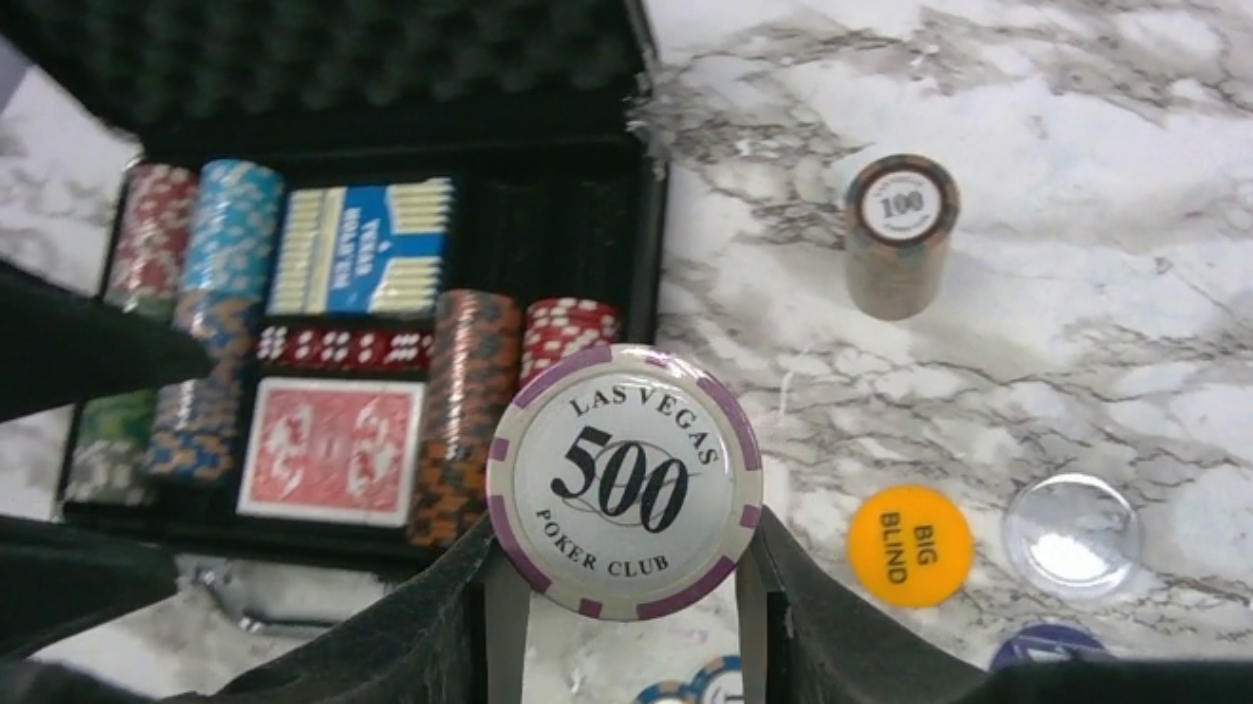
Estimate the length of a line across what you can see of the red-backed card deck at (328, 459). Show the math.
Real size ≈ 6.6 cm
Edges: (324, 521), (335, 379)
Size in the image = √((335 − 324)² + (521 − 379)²) = 142 px
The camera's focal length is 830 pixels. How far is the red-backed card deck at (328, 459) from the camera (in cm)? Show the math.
Distance = focal length × real size ÷ size in the image = 830 × 6.6 ÷ 142 = 38.6 cm
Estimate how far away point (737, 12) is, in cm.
40.2
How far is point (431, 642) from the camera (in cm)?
8.4
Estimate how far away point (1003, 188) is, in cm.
35.2
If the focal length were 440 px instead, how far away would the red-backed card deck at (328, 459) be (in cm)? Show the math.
Distance = focal length × real size ÷ size in the image = 440 × 6.6 ÷ 142 = 20.5 cm
